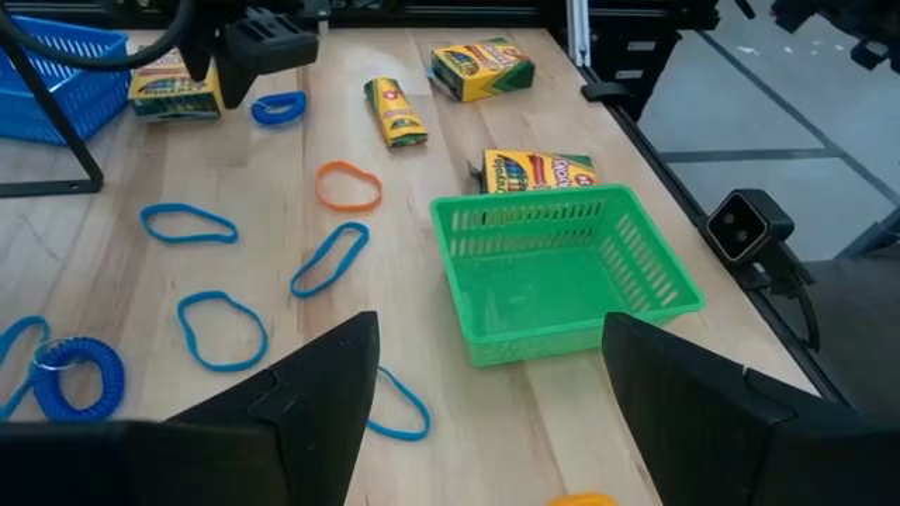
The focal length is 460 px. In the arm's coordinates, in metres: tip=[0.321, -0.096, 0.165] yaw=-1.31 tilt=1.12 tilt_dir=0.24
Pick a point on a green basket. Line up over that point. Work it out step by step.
Green basket: pixel (564, 274)
Where the gripper would land: below the picture
Offset right in the picture ≈ 0.082 m
Offset up in the picture ≈ 0.173 m
Picture right, in the arm's axes = (cos(yaw), sin(yaw)) = (cos(-1.31), sin(-1.31)) = (0.258, -0.966)
Picture up, in the arm's axes = (-sin(yaw), cos(yaw)) = (0.966, 0.258)
Move = offset right × picture right + offset up × picture up = 0.082 × (0.258, -0.966) + 0.173 × (0.966, 0.258) = (0.188, -0.035) m
New position = tip + move = (0.321, -0.096) + (0.188, -0.035) = (0.509, -0.131) m
Length of the move = √(0.188² + (-0.035)²) = 0.191 m
Lined up already (within 0.02 m)? 0.191 ≥ 0.02, so no
